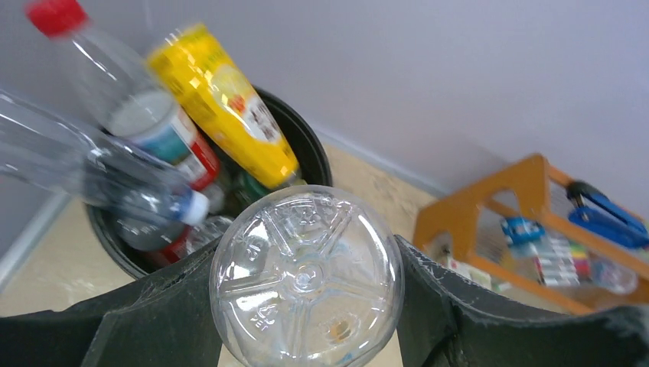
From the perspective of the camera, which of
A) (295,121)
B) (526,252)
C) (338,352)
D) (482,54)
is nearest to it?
(338,352)

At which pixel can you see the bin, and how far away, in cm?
(314, 157), 38.8 cm

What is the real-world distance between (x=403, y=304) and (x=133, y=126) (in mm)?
271

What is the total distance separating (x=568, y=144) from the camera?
1.836ft

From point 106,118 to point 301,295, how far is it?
0.256m

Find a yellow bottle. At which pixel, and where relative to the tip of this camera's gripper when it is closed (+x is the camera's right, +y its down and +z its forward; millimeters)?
(223, 103), offset (-93, -103, 162)

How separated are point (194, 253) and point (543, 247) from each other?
603mm

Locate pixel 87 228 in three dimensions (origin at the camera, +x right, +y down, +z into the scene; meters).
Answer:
(-0.370, 0.063, 0.500)

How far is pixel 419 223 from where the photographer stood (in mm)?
716

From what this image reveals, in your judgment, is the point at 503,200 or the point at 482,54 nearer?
the point at 482,54

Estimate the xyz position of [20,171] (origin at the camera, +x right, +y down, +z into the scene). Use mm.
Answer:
(-215, -11, 227)

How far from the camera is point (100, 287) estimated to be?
0.473m

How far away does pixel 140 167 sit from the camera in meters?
0.283

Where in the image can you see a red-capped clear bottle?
(103,69)

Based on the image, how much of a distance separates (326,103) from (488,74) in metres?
0.292

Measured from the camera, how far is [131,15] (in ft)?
1.772

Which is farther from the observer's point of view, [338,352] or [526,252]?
[526,252]

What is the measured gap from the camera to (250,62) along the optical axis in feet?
2.019

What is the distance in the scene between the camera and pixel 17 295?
44.3 centimetres

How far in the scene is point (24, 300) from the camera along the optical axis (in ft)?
1.454
